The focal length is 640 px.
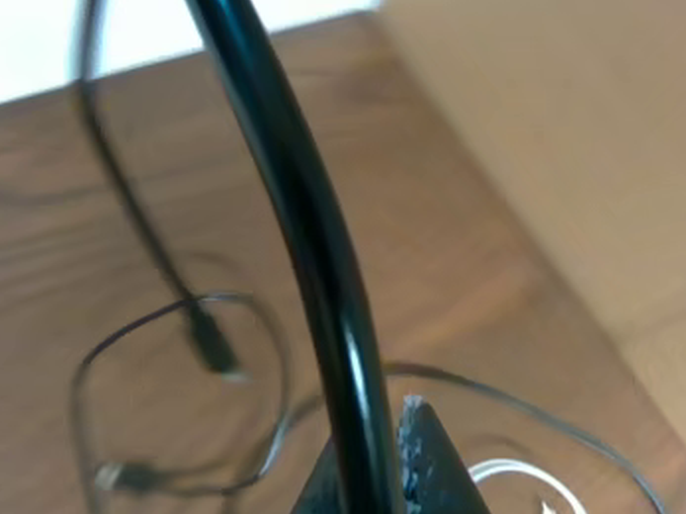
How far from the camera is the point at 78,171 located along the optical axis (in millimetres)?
499

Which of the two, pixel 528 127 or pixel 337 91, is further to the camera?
pixel 337 91

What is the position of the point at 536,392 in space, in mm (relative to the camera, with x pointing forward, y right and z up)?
(524, 161, -111)

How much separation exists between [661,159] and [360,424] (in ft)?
1.523

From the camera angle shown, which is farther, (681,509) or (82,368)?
(681,509)

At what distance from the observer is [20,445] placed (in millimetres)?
410

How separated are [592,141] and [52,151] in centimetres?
42.1

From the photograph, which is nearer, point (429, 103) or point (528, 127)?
point (528, 127)

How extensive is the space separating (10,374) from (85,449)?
70 millimetres

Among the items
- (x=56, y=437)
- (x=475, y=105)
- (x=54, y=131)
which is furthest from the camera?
(x=475, y=105)

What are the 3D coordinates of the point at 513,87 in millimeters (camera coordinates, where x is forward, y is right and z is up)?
(544, 147, 146)

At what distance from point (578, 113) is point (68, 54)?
396 millimetres

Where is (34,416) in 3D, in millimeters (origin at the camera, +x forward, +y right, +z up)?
(419, -196, -101)

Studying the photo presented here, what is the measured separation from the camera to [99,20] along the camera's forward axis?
1.550 ft

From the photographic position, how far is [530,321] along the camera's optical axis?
553 mm

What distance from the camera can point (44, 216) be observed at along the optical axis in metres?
0.476

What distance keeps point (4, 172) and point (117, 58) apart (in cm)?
12.5

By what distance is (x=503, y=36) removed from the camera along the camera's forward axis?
1.739 ft

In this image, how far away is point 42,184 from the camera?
1.597 feet

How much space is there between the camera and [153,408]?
17.35 inches

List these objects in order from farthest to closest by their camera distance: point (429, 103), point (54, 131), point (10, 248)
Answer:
point (429, 103), point (54, 131), point (10, 248)

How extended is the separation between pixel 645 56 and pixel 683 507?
36.1cm

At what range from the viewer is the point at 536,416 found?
0.516 m
